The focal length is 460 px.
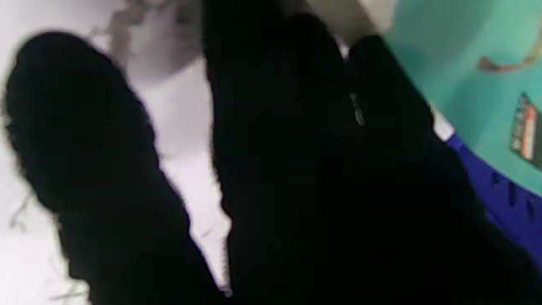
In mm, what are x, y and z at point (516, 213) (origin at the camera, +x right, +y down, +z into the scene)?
(107, 27, 189)

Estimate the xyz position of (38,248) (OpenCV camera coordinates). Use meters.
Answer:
(-0.064, 0.026, 0.146)

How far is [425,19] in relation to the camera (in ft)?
0.471

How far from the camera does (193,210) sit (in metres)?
0.155

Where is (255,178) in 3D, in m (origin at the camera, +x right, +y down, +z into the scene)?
(-0.002, 0.004, 0.084)

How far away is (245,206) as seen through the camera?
0.084 meters

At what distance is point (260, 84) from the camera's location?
9.2cm

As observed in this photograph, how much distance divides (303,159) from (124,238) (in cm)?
3.5

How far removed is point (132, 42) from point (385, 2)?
0.071 metres

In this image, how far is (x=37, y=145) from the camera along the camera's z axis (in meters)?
0.085

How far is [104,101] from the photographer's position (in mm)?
87

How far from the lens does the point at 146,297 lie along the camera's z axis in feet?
0.285

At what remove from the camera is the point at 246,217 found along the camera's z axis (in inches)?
3.27

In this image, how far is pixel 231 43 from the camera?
0.320ft

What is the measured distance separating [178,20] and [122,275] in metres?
0.058

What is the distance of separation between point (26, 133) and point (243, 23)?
0.145ft

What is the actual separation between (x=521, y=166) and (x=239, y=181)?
0.486 ft
